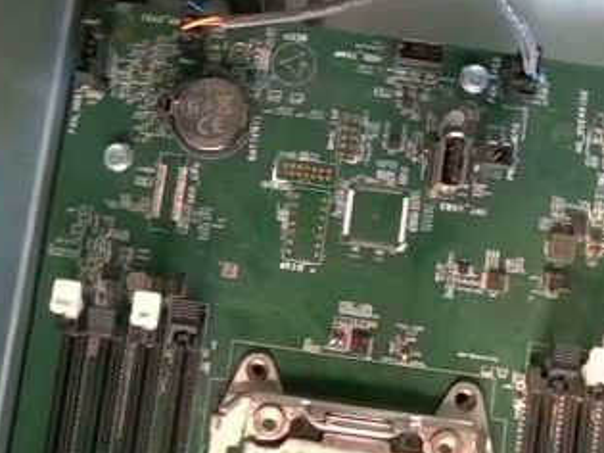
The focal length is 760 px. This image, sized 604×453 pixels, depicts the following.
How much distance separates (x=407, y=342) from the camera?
0.205 m

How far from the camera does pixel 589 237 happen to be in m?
0.209

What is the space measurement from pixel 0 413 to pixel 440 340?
0.387 ft

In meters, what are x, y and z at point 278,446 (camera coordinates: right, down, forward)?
(-0.006, 0.057, 0.195)

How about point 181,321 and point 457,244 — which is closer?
point 181,321

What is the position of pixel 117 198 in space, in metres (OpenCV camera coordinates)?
(-0.051, -0.008, 0.208)

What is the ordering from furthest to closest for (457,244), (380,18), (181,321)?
1. (380,18)
2. (457,244)
3. (181,321)

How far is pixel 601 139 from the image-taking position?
8.37 inches

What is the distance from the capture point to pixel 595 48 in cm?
23.1

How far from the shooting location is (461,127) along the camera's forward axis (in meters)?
0.200

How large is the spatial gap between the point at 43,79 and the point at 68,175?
0.089 feet

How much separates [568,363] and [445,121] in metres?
0.069

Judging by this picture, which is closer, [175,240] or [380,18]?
[175,240]

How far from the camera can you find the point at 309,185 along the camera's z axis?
0.687 feet

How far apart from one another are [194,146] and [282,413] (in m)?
0.075

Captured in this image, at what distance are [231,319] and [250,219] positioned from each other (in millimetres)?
28

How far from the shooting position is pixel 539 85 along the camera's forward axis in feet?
0.702

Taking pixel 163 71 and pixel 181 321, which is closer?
pixel 181 321

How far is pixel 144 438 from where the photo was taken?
19.6cm

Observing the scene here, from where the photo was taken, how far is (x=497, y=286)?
0.676 feet

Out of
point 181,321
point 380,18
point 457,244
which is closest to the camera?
point 181,321

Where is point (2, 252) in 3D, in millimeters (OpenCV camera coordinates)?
(-74, 6, 186)

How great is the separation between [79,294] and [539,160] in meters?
0.128
